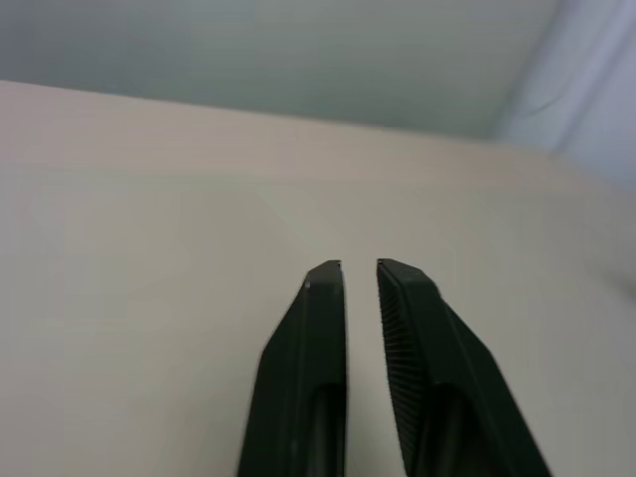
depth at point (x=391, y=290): 3.1in
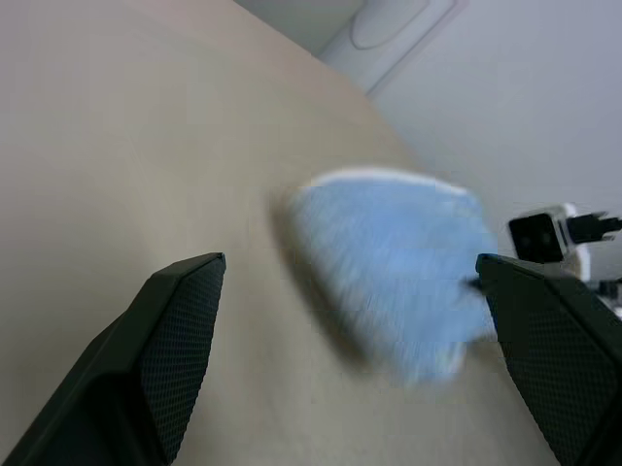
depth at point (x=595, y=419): 2.4in
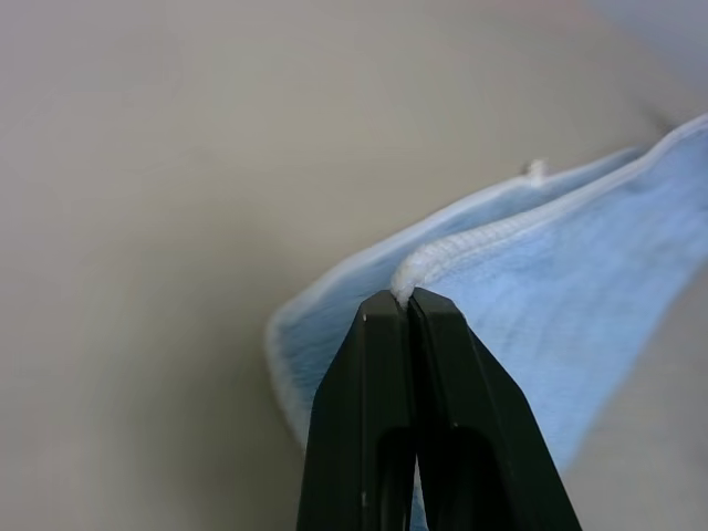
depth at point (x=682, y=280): 9.8in
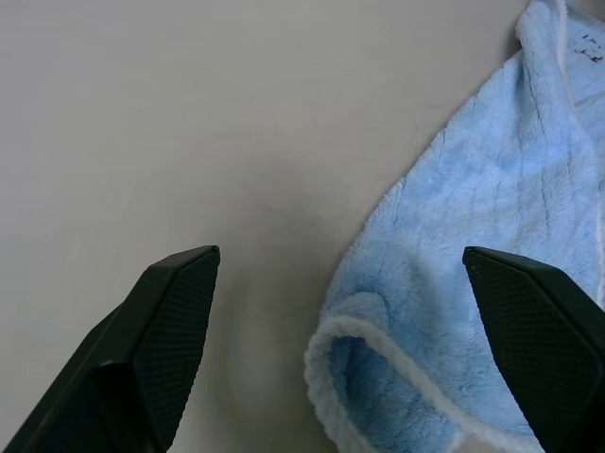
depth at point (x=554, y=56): 8.5in
